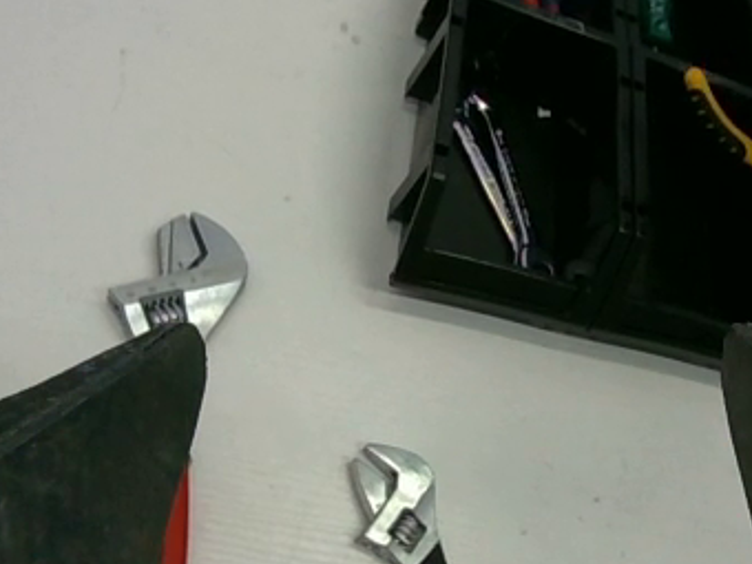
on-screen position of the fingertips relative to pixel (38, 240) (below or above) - Below
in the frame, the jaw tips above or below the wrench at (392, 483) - Above
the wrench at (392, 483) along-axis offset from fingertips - 3.9 inches
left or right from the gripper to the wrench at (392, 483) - Left
